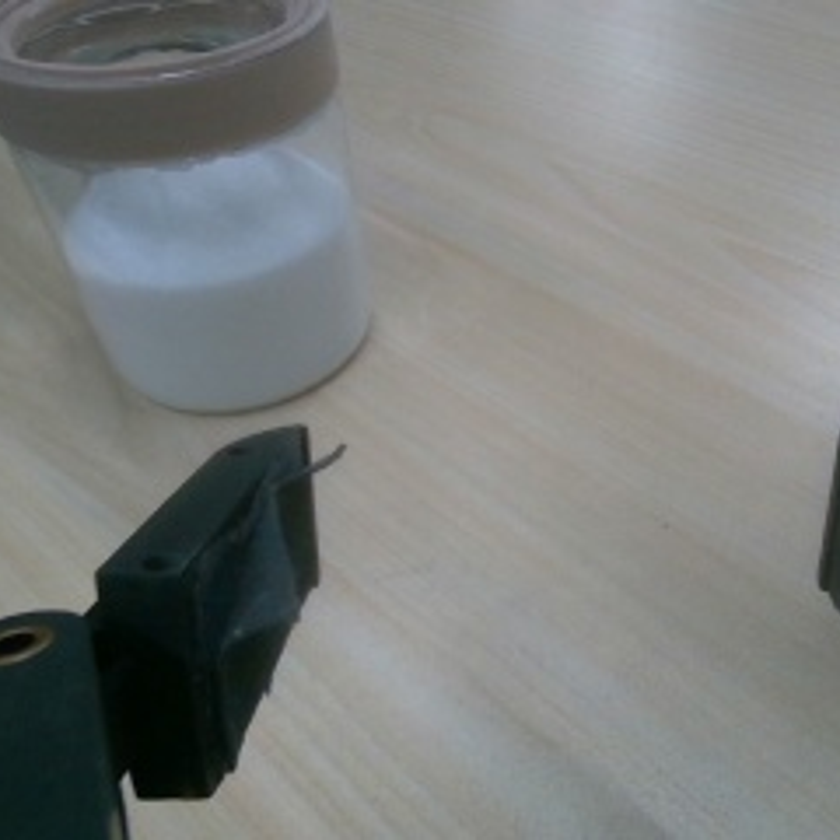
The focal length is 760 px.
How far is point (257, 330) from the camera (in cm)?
19.6
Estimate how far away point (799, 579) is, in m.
0.176
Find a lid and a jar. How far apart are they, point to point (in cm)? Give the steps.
Lid: at (117, 78), depth ≈ 14.4 cm
Jar: at (162, 110), depth ≈ 14.9 cm
Gap in the image plane ≈ 0.8 cm
Depth gap = 14.9 - 14.4 = 0.5 cm
Distance = sqrt(gap in the image plane^2 + depth gap^2) = sqrt(0.8^2 + 0.5^2) = 0.9 cm
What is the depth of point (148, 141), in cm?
15.3
